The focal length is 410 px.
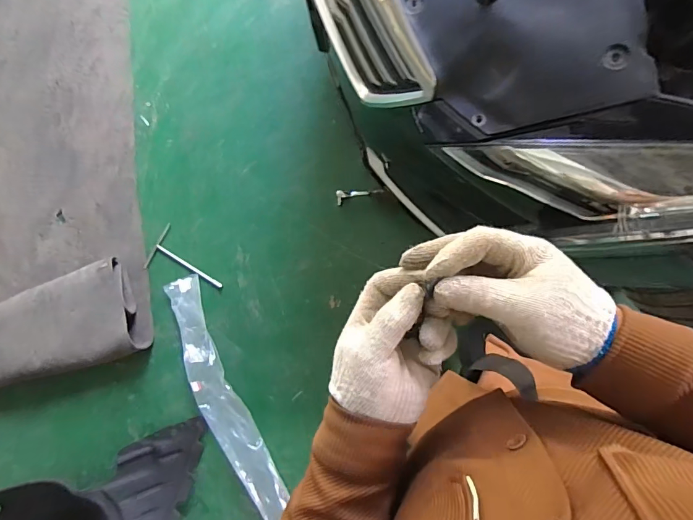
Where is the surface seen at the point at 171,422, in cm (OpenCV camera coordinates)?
(-67.7, 63.2, 153.0)

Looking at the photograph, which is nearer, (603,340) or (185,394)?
(603,340)

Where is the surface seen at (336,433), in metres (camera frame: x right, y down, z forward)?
(-0.009, 0.146, 0.336)

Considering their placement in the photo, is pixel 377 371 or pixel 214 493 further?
pixel 214 493

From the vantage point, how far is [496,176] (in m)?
0.68

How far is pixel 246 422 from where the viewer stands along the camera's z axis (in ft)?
4.72

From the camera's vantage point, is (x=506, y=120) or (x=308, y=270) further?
(x=308, y=270)

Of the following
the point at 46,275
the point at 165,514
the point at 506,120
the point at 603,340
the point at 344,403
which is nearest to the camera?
the point at 603,340

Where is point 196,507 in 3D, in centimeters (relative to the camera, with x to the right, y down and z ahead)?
(-54.4, 90.0, 142.1)

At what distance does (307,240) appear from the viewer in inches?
57.91

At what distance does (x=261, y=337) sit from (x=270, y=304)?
127mm

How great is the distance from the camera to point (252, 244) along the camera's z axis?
4.855ft

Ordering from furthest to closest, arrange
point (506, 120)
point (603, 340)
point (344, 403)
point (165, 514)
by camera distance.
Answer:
point (165, 514) > point (506, 120) > point (344, 403) > point (603, 340)

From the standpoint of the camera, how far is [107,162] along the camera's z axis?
156.7cm

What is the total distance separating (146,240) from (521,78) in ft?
4.51

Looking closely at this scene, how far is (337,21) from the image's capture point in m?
0.86

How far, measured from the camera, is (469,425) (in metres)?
0.35

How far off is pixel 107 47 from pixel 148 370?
4.042 ft

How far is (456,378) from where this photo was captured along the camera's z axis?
1.737 feet

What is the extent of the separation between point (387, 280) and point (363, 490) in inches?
7.01

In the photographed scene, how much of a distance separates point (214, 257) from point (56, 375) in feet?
2.71

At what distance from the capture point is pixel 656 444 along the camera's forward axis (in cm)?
28.1

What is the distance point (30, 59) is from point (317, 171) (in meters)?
1.25
